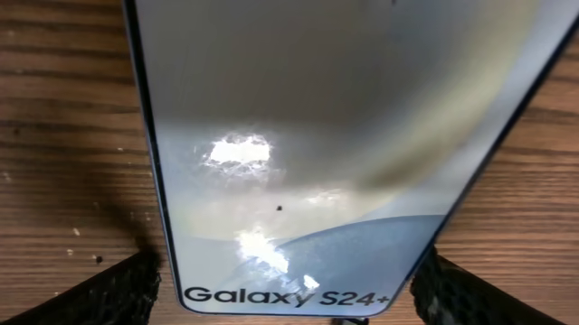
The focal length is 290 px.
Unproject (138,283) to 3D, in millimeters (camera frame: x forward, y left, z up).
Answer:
(85, 44, -35)

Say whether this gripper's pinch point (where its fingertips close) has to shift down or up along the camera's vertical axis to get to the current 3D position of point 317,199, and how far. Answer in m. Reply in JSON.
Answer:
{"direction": "up", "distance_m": 0.025}

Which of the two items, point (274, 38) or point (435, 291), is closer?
point (274, 38)

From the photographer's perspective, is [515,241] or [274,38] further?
[515,241]

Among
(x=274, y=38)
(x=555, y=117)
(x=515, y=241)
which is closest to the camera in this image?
(x=274, y=38)

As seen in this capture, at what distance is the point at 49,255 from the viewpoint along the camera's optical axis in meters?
0.09

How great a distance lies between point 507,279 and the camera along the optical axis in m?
0.11

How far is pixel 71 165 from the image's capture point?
0.07 metres

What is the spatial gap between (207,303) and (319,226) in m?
0.05

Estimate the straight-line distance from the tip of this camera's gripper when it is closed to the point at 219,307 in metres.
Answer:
0.03

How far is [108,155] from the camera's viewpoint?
68 mm

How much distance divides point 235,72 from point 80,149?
0.143 ft

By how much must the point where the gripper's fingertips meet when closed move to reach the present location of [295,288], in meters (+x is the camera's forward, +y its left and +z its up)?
(-0.003, -0.003, -0.006)

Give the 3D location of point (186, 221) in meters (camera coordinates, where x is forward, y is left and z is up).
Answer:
(0.073, 0.026, -0.015)

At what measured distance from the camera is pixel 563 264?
4.28 inches

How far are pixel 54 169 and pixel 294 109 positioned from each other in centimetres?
6.0

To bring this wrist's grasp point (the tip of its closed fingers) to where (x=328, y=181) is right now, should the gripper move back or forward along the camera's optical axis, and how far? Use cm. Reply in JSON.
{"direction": "back", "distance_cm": 2.8}

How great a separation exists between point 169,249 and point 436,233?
73 millimetres

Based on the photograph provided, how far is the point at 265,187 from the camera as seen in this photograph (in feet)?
0.22

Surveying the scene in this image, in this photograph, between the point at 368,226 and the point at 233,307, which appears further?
the point at 233,307

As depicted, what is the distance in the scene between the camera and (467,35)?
50 mm

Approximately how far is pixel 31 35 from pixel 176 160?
0.108 ft

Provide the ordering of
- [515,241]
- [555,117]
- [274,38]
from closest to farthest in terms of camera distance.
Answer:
[274,38], [555,117], [515,241]

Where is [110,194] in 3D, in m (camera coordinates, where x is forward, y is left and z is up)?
(0.076, 0.046, -0.008)

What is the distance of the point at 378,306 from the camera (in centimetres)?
10.2

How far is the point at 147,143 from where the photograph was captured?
60 millimetres

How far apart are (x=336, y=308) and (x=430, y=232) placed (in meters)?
0.04
